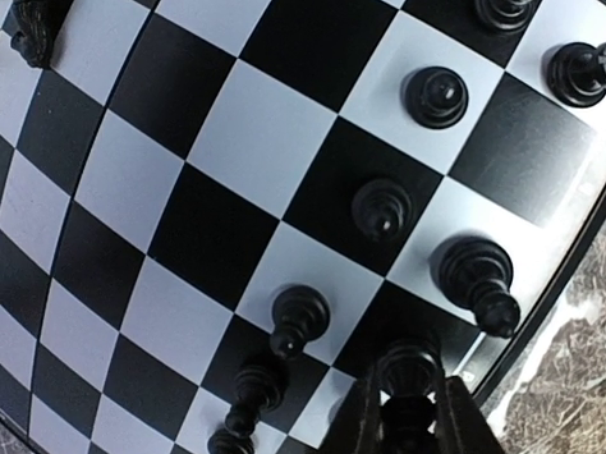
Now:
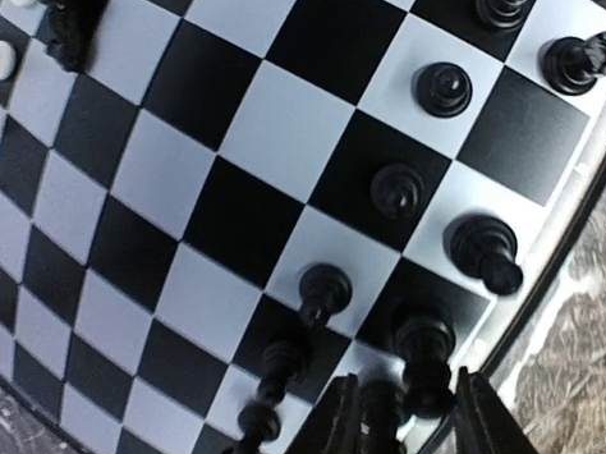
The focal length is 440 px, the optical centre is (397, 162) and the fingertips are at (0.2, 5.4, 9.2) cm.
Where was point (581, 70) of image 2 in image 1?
[591, 80]
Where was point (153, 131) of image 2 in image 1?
[119, 134]
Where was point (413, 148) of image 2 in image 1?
[400, 162]
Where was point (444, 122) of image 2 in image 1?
[436, 133]
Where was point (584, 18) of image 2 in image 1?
[594, 22]
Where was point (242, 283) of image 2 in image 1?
[211, 302]
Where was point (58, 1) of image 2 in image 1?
out of view
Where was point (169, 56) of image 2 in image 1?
[137, 53]
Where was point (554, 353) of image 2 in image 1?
[547, 381]
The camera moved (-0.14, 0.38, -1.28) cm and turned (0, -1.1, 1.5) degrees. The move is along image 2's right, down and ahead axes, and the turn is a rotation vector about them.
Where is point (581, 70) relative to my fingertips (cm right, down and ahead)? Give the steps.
Match in image 1: (591, 80)
Lens distortion: large, but it mostly cancels out here
Corrected for the turn = (591, 80) rotated by (0, 1.1, -1.5) degrees = (599, 74)
Shift in x = 599 - 581 = 18 px
Pixels from centre = 599 - 397 = 202 px
Depth = (focal length * move right - pixels from centre * move ahead) / shift = (440 * (-0.14) - 202 * (-1.28)) / 18 = (-61.6 - (-258.56)) / 18 = 196.96 / 18 = 10.9 cm
Right of the camera: about 4.9 cm
Down from the camera: about -2.5 cm
From the fingertips = (right, down, depth) - fingertips = (4.9, -2.5, 10.9) - (0.2, 5.4, 9.2) = (4.7, -7.9, 1.7) cm
Would closing now pinch that exact spot? no
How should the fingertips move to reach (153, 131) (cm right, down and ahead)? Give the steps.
Match in image 1: (119, 134)
Lens distortion: too large to triangulate
Depth: about 12.5 cm
Right of the camera: about -7.8 cm
Down from the camera: about -1.0 cm
From the fingertips = (right, down, depth) - fingertips = (-7.8, -1.0, 12.5) - (0.2, 5.4, 9.2) = (-8.0, -6.4, 3.3) cm
Would closing now pinch that exact spot? no
